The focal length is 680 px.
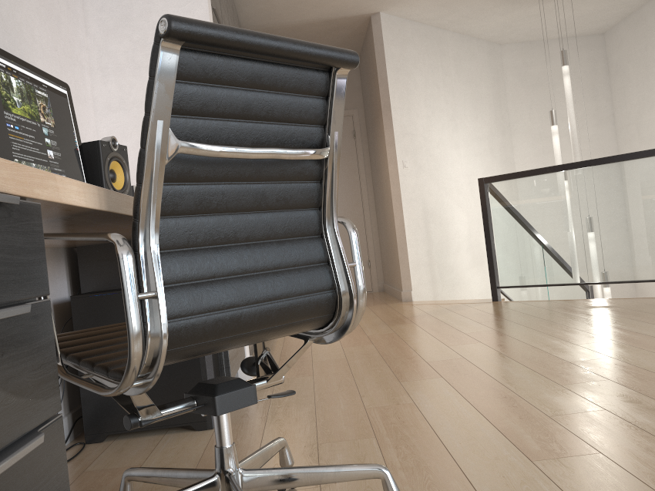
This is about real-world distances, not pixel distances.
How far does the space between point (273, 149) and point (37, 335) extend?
55 cm

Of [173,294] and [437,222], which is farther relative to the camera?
[437,222]

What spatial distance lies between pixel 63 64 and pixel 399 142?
3918mm

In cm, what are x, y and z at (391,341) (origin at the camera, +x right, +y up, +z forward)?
(37, -56, 401)

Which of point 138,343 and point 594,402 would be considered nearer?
point 138,343

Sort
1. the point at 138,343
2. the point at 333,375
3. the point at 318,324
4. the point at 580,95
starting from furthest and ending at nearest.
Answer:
1. the point at 580,95
2. the point at 333,375
3. the point at 318,324
4. the point at 138,343

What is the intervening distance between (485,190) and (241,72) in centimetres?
452

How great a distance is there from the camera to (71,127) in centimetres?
238

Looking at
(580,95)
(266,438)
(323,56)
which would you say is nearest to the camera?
(323,56)

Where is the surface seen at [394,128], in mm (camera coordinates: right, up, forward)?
(617, 1086, 6319)

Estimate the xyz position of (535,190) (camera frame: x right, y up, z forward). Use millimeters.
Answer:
(1586, 419, 5237)

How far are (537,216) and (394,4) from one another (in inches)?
93.7

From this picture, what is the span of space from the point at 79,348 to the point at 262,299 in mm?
373

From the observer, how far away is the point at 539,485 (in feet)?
5.23

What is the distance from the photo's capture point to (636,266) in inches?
188

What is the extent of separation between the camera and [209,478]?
1376mm

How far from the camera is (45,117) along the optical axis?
2.18m

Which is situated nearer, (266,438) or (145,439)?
(266,438)

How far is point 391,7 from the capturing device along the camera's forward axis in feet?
20.4

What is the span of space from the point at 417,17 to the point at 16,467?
645 cm

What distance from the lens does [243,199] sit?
129cm

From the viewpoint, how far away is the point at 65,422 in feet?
8.04

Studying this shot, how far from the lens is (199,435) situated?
2367 mm
